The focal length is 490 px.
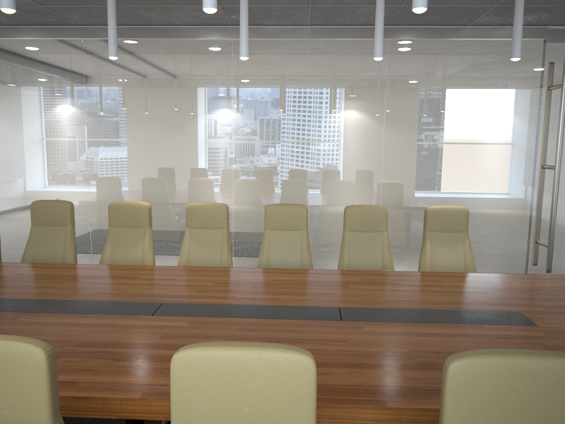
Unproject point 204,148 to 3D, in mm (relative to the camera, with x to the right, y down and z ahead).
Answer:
(-1051, -851, 6590)

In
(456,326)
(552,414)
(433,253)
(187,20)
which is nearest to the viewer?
(552,414)

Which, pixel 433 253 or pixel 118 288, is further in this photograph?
pixel 433 253

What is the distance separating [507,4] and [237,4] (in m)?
2.90

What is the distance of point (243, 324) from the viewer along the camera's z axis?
3017 mm

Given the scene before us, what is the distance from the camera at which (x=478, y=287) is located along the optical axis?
12.7ft

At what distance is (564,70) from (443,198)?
2121mm

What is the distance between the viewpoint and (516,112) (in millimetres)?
6338

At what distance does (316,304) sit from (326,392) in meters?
1.22

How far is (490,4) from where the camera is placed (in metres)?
5.23

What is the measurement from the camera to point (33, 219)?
499 centimetres

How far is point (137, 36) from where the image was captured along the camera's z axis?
640 cm

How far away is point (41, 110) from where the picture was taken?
6619mm

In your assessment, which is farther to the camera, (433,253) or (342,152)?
(342,152)

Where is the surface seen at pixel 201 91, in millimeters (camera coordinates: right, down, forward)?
(-1072, -1598, 6487)

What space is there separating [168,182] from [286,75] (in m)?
2.14

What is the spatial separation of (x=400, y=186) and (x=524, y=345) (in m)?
3.96

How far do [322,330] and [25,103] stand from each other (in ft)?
18.6

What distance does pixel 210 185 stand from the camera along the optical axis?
6.65m

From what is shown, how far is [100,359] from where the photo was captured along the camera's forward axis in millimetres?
2506

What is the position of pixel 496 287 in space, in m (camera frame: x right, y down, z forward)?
(1.70, 0.60, 3.87)

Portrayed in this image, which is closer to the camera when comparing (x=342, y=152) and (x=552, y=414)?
(x=552, y=414)

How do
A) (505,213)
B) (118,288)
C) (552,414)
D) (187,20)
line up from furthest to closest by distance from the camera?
1. (505,213)
2. (187,20)
3. (118,288)
4. (552,414)
